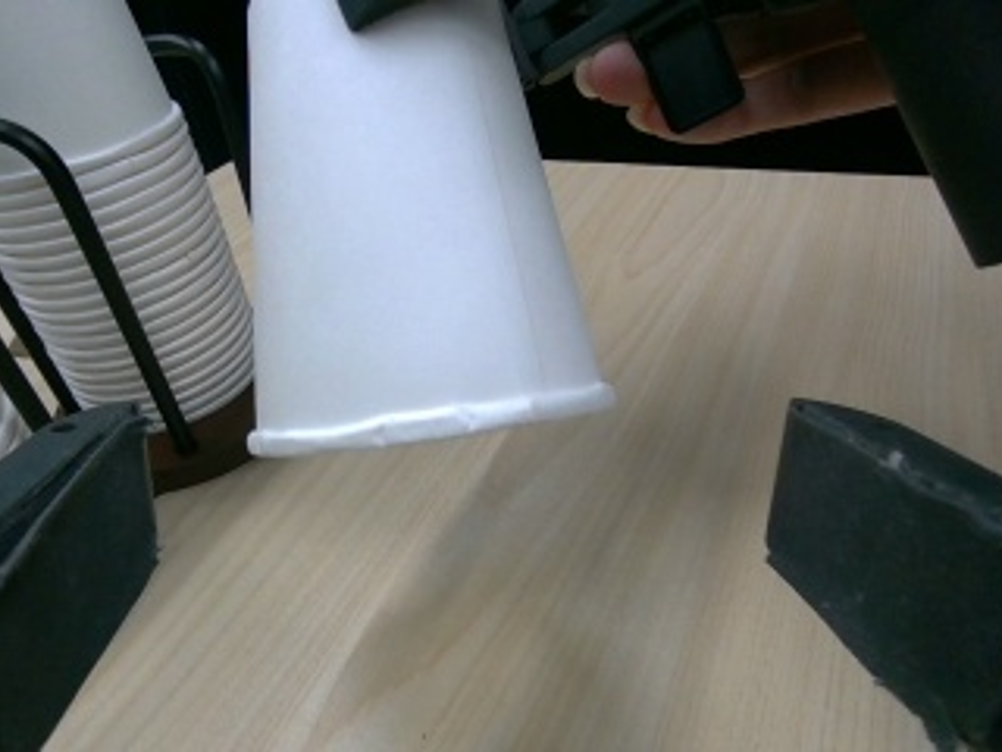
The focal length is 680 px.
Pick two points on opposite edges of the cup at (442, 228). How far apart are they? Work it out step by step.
Real size ≈ 5.7 cm
Edges: (255, 228), (558, 228)
Apparent size = 558 - 255 = 303 px
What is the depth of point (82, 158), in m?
0.19
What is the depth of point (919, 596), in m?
0.07
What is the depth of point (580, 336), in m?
0.12
